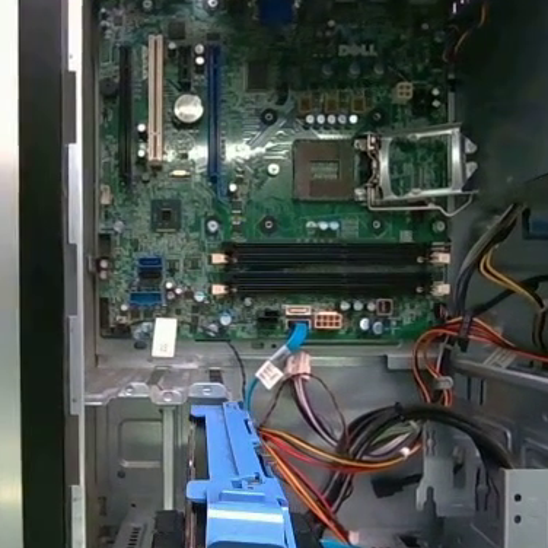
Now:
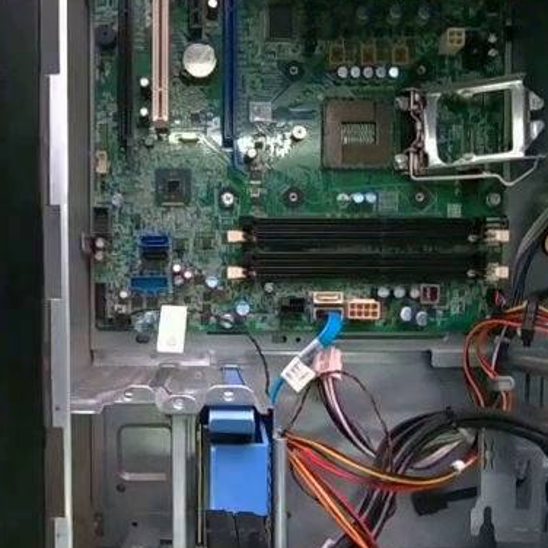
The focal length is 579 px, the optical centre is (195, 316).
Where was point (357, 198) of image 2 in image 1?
[323, 226]
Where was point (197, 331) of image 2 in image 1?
[186, 339]
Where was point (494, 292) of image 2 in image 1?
[439, 305]
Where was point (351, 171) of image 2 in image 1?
[318, 202]
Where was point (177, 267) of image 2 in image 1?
[169, 284]
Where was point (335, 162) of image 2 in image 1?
[304, 195]
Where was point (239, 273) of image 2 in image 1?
[222, 289]
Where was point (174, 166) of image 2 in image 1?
[166, 198]
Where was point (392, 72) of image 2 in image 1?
[352, 118]
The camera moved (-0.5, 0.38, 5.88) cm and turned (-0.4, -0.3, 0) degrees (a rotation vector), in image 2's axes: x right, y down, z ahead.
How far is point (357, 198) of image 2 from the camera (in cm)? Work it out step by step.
Same point in image 1: (323, 226)
Lens distortion: small
With the camera's turn undone = (323, 226) rotated by (0.4, 0.3, 0) degrees = (326, 222)
Parallax in x = 326 - 357 = -31 px
Pixels from centre = 326 - 195 = 131 px
Depth = (focal length * move right - pixels from centre * move ahead) / parallax = (579 * (-0.5) - 131 * 5.88) / (-31) = (-289.5 - 770.28) / (-31) = -1059.78 / (-31) = 34.2 cm
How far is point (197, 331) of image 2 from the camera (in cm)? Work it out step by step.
Same point in image 1: (186, 339)
Lens distortion: small
With the camera's turn undone = (186, 339) rotated by (0.4, 0.3, 0) degrees = (189, 335)
Parallax in x = 189 - 197 = -8 px, too small to triangulate
Depth: about 34.7 cm
